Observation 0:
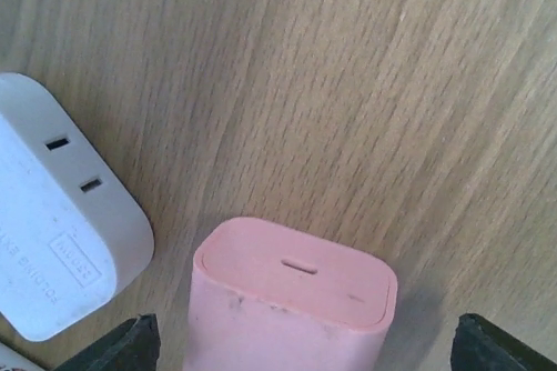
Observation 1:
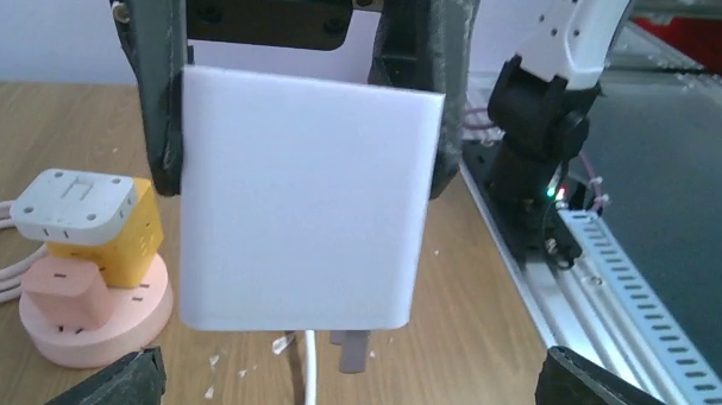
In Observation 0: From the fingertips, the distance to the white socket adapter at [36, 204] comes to 7.1 cm.
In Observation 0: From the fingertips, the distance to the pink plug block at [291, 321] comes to 1.5 cm.
